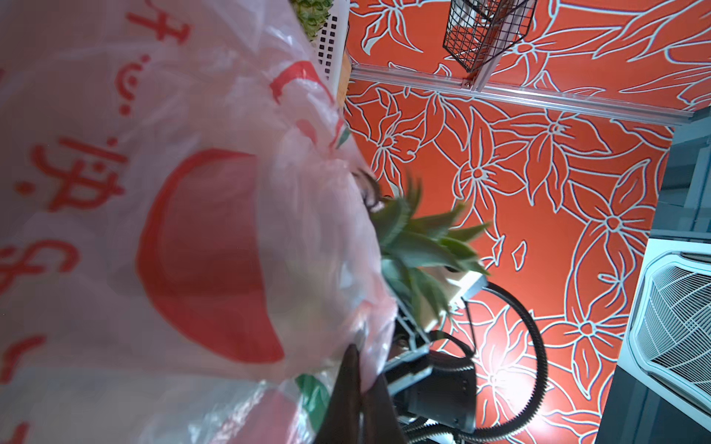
Input: Which sits further from the lens, the spot at (x=382, y=34) or the spot at (x=484, y=407)?
Output: the spot at (x=484, y=407)
Input: In this photo, does the spot at (x=557, y=338) lie less than 18 inches from the point the shot was taken from?
Output: no
Input: How far from the camera would you say the spot at (x=410, y=96) is in inches? No need to be exact. Don't use digits.
Output: thirty-two inches
